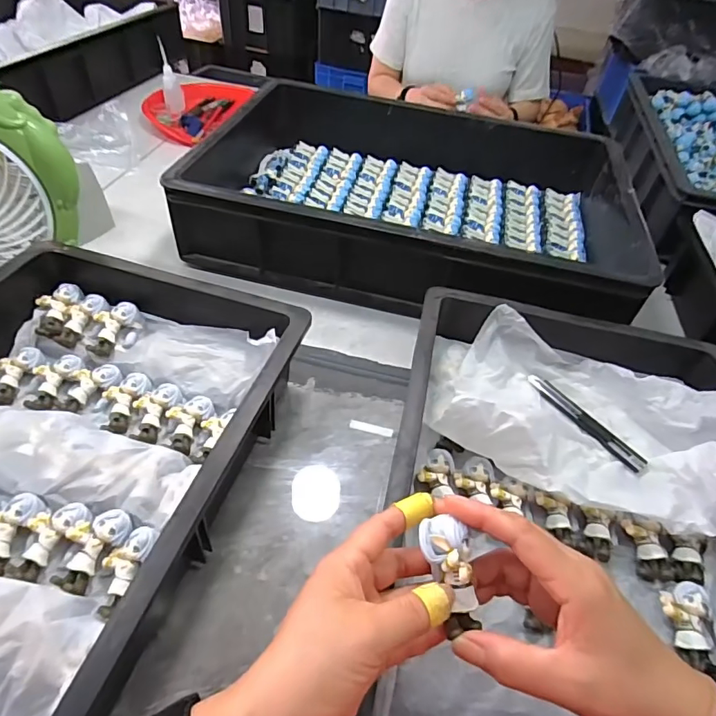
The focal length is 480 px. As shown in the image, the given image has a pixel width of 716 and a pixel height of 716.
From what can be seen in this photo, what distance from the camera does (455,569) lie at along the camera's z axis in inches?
10.03

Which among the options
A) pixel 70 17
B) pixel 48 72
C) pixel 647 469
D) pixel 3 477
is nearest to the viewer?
pixel 3 477

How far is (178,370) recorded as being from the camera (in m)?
0.474

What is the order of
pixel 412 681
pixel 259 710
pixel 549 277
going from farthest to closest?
1. pixel 549 277
2. pixel 412 681
3. pixel 259 710

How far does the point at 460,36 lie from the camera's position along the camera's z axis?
1.060 metres

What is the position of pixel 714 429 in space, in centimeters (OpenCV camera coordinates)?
(32.0, 6.4, 42.7)

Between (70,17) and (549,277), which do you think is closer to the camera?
(549,277)

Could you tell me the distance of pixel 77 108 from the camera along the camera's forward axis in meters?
0.920

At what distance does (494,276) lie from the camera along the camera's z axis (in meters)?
0.570

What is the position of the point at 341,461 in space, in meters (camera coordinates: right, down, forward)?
(-0.016, 0.100, 0.462)

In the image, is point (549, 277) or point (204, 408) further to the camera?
point (549, 277)

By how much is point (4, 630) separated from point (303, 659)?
233 millimetres

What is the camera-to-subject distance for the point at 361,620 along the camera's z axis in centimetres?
22.4

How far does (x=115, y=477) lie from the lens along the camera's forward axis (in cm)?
39.5

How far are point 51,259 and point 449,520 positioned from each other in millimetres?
478

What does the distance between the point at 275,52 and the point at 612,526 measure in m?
2.498

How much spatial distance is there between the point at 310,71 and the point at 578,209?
6.312 feet

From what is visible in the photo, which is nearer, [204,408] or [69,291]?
[204,408]

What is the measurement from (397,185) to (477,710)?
70.2 cm

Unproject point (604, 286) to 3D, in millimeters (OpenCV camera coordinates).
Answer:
(276, -80, 533)

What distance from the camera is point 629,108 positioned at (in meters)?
0.951

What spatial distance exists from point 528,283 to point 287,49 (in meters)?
2.191

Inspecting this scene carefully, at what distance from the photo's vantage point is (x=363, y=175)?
0.807 meters
